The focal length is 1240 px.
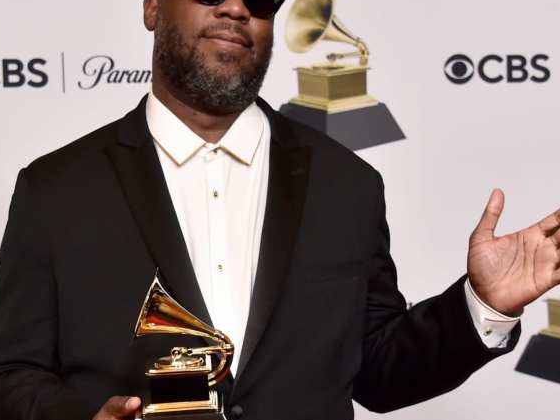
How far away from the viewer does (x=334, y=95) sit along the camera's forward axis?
11.1 ft

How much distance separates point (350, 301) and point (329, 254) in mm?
89

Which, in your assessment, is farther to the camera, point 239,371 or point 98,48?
point 98,48

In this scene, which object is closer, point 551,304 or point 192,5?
point 192,5

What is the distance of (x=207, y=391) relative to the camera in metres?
1.79

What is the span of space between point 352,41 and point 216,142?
126 cm

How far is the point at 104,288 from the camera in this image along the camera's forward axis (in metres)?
2.06

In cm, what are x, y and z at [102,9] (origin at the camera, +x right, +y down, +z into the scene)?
(-47, -53, 325)

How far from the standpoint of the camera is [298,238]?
2.13 metres

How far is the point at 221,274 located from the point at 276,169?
23 cm

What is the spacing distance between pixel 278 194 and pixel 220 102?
20cm

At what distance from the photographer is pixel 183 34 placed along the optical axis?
2.22 meters

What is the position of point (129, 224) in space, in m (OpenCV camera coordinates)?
(-0.25, 0.02, 2.10)

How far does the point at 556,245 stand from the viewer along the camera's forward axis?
2.09 meters

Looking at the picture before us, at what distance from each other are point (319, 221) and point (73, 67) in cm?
129

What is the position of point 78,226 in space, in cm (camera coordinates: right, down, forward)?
(-34, 3, 210)

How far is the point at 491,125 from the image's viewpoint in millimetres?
3489

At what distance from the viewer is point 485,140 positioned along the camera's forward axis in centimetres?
348

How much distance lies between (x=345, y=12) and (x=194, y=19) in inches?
49.7

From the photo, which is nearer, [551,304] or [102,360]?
[102,360]

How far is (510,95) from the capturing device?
3.50 meters
